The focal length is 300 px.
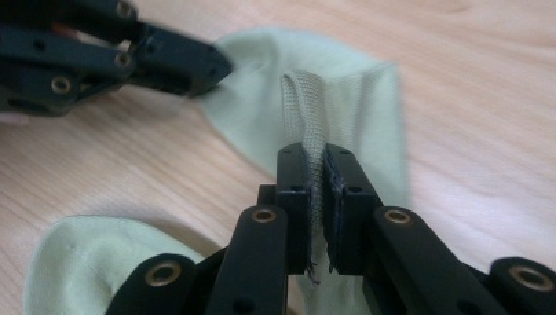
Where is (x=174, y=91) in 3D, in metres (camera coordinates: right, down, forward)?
(-0.049, -0.031, 0.142)

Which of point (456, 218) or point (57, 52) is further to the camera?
point (456, 218)

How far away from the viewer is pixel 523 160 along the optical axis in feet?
0.438

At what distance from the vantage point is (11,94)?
0.091 m

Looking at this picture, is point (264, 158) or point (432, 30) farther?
point (432, 30)

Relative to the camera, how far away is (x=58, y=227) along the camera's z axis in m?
0.115

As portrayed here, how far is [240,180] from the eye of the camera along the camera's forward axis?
0.458 ft

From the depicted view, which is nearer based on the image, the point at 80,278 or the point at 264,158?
the point at 80,278

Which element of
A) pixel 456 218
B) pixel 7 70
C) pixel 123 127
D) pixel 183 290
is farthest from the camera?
pixel 123 127

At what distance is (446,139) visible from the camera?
13.9 centimetres

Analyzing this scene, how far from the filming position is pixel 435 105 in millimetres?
145

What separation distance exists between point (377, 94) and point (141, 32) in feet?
0.343

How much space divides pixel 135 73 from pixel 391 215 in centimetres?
11.1

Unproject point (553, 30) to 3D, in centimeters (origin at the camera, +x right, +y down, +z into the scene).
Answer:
(14.5, -6.7, 15.4)

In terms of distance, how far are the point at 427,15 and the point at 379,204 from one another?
136 mm

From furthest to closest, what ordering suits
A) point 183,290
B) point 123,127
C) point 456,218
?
point 123,127 > point 456,218 > point 183,290

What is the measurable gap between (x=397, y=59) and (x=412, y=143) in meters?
0.048

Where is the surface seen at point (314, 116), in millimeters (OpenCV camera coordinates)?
(14, -16, 114)

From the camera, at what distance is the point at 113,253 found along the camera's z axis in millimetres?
104

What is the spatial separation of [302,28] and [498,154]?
4.60 inches

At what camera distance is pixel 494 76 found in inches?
5.82

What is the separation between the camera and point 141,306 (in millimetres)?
50

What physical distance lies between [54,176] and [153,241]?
0.260ft
